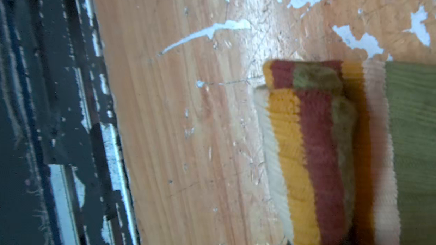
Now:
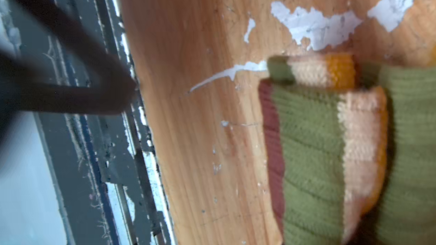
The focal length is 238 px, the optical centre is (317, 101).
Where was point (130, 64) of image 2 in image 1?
[93, 28]
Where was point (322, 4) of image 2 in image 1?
out of view
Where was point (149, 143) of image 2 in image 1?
[109, 113]
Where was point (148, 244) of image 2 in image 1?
[98, 232]
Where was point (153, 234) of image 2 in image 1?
[106, 219]
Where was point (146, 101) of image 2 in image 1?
[110, 66]
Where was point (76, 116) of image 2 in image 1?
[17, 87]
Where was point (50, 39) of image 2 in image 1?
out of view
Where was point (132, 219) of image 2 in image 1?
[80, 204]
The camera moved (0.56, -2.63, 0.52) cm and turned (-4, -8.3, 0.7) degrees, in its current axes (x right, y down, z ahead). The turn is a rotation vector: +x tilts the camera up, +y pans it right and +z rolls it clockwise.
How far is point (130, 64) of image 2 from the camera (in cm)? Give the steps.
Same point in image 1: (93, 28)
Lens distortion: small, but non-square pixels can throw off triangulation
Depth by eye ≈ 14.3 cm
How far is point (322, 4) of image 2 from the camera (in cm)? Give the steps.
Same point in image 1: out of view, so can't triangulate
Depth by eye ≈ 9.3 cm
